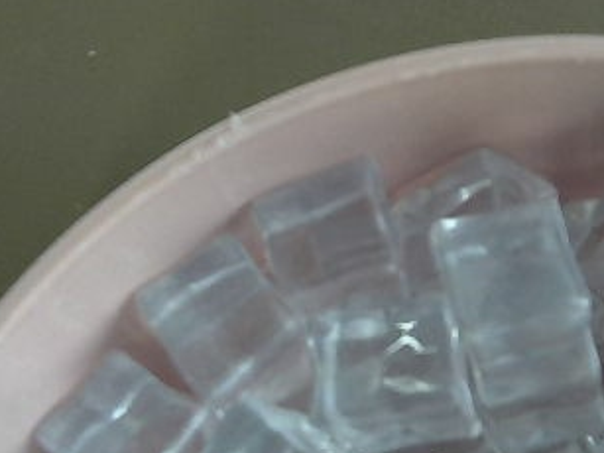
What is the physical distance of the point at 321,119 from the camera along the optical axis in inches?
5.18

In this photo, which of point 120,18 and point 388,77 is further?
point 120,18

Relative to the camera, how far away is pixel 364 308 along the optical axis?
0.15 m

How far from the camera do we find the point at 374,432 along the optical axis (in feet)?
0.50

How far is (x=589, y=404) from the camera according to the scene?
0.487 feet

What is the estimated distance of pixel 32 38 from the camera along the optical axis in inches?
9.56

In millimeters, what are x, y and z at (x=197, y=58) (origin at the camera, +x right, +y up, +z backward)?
(-27, 43, -237)

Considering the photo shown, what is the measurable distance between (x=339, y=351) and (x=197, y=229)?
0.101ft

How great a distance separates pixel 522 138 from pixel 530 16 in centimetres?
9.0

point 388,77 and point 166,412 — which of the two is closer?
point 388,77

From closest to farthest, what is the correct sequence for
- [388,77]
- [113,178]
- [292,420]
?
[388,77] → [292,420] → [113,178]

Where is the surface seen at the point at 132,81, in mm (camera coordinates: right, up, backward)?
(-43, 37, -238)

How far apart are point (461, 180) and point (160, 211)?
5.0 centimetres

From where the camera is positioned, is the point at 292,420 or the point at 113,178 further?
the point at 113,178

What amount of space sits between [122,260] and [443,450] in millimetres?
62

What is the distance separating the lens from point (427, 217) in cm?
15.0

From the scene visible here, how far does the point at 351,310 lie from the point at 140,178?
0.04 m

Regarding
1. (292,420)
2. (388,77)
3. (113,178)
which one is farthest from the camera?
(113,178)

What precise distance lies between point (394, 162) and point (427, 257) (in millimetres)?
17

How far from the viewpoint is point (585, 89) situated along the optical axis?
133 mm

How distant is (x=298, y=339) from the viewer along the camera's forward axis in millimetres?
151

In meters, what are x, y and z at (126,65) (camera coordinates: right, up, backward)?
(-0.045, 0.041, -0.239)

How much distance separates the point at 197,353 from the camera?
151mm
